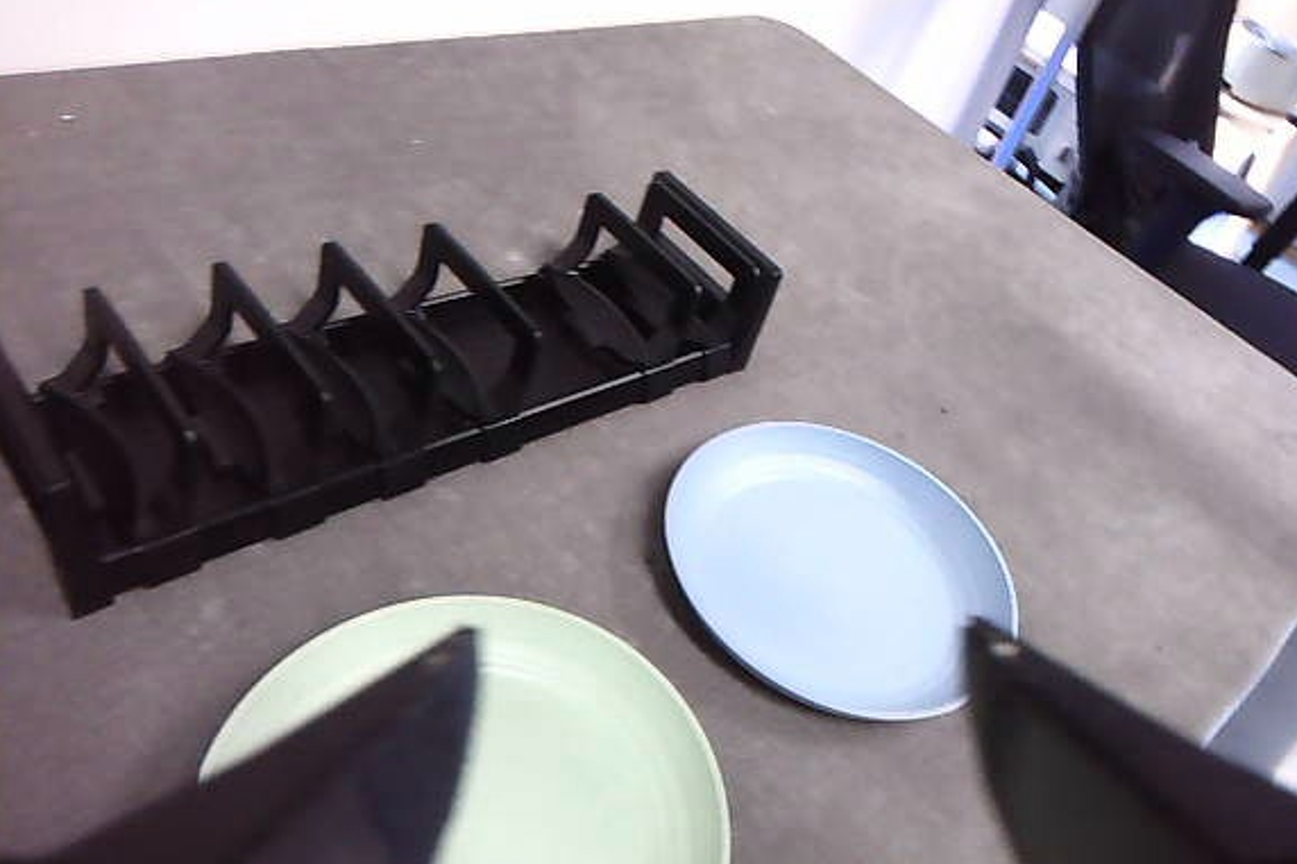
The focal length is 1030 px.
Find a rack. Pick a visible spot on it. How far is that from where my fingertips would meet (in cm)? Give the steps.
Where the fingertips would meet: at (722, 656), depth ≈ 13.3 cm
Rack: at (230, 445), depth ≈ 48.2 cm
Ahead = object depth − fingertip depth = 48.2 − 13.3 = 34.9 cm
Right of the fingertips ≈ -22.9 cm
Down from the fingertips ≈ -2.8 cm
Total distance = √(ahead² + right² + down²) = √(34.9² + (-22.9)² + (-2.8)²) = 41.8 cm
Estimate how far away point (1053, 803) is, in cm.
10.6
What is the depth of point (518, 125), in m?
0.810
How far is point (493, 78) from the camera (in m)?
0.853
